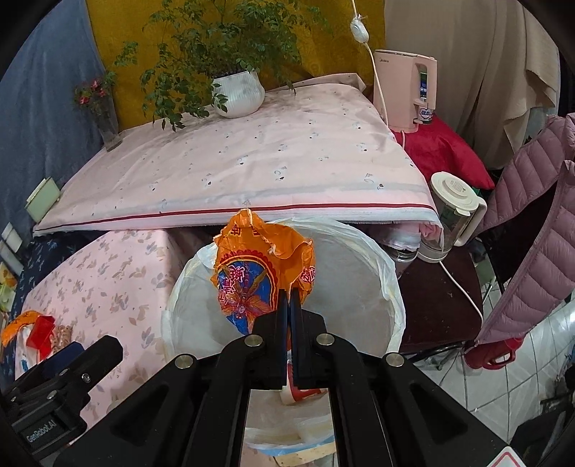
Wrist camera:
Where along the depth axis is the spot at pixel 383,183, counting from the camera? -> 27.3 cm
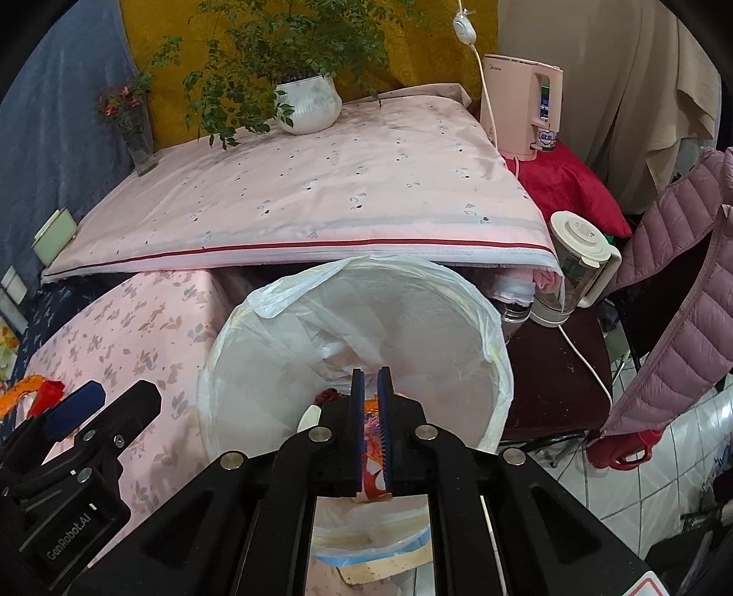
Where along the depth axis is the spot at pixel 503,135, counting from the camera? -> 48.0 cm
